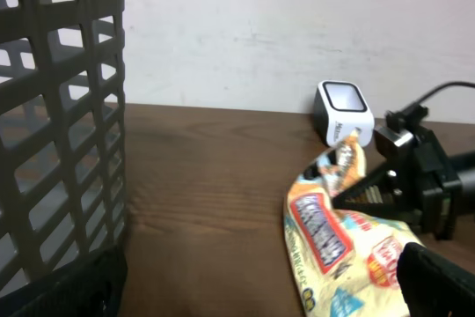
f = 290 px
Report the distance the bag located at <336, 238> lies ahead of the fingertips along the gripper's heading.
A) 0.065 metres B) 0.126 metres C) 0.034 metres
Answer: B)
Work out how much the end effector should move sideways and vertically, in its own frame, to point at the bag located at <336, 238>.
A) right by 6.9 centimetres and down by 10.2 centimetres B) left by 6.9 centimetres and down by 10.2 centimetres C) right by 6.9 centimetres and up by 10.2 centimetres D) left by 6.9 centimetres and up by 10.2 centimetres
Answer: A)
